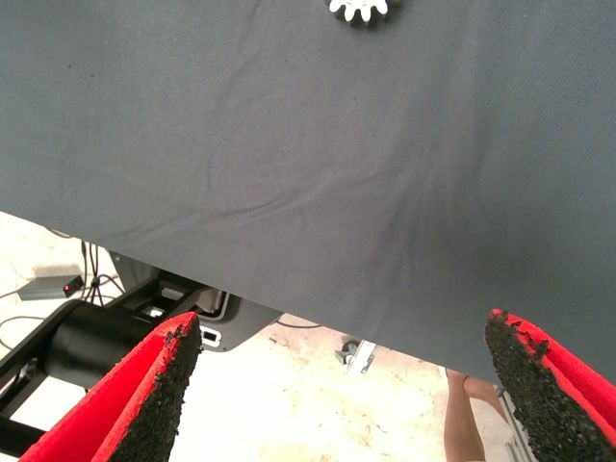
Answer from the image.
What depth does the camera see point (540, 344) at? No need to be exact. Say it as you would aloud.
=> eighty millimetres
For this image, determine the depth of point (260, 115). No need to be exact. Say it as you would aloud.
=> two hundred sixty millimetres
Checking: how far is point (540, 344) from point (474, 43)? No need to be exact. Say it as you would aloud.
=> two hundred seven millimetres
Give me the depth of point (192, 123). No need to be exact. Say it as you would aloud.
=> two hundred sixty-six millimetres
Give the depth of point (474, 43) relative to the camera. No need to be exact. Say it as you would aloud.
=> two hundred twenty-six millimetres
